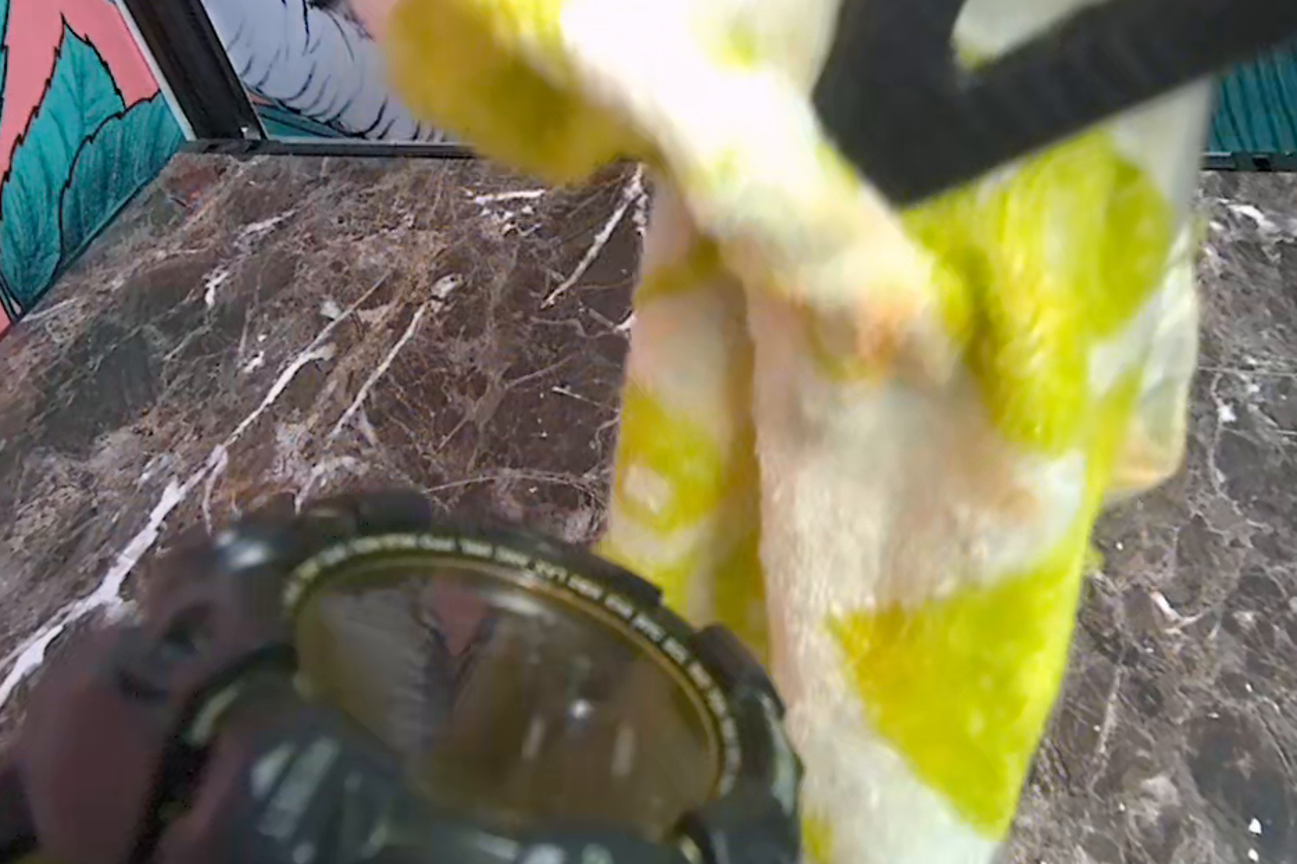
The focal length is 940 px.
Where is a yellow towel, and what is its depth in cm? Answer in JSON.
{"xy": [903, 386], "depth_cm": 10.8}
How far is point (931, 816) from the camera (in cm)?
12.9
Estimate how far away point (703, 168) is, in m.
0.088
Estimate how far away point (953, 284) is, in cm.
10.1
